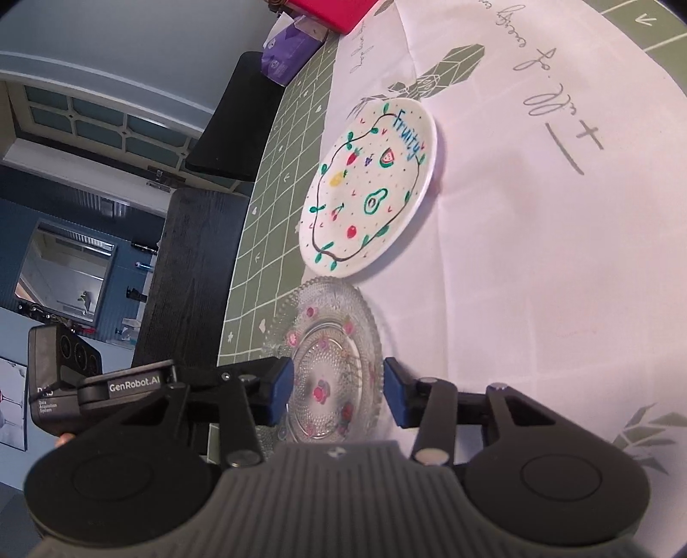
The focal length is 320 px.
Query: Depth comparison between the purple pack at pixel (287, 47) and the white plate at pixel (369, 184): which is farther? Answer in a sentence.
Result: Between the purple pack at pixel (287, 47) and the white plate at pixel (369, 184), the more distant from the lens is the purple pack.
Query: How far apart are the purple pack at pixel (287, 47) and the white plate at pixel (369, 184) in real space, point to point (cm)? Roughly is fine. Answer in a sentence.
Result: A straight line from the purple pack at pixel (287, 47) to the white plate at pixel (369, 184) would be 51 cm long.
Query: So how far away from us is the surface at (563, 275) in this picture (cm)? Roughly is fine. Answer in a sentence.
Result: The surface at (563, 275) appears at a camera distance of 10 cm.
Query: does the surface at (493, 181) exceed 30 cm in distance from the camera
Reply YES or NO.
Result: NO.
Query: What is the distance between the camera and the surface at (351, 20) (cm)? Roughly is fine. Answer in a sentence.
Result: The surface at (351, 20) is at a depth of 39 cm.
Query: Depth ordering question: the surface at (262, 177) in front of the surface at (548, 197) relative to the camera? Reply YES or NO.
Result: NO.
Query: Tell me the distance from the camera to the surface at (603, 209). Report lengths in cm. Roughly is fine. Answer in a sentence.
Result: The estimated depth of the surface at (603, 209) from the camera is 9 cm.
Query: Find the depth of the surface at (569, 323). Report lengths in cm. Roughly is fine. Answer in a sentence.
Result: The camera sees the surface at (569, 323) at a depth of 10 cm.
